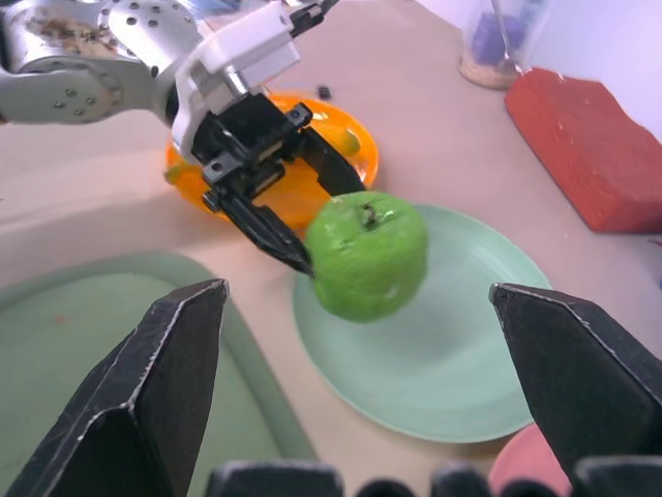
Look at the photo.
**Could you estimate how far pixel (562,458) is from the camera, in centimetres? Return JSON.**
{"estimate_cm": 7.6}

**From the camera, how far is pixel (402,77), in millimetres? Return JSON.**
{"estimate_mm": 555}

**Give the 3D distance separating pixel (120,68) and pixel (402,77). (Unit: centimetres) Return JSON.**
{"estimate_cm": 40.2}

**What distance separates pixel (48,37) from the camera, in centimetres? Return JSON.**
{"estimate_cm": 23.7}

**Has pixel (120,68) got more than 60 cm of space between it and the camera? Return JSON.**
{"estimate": false}

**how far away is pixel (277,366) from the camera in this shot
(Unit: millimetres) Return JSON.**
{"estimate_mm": 253}

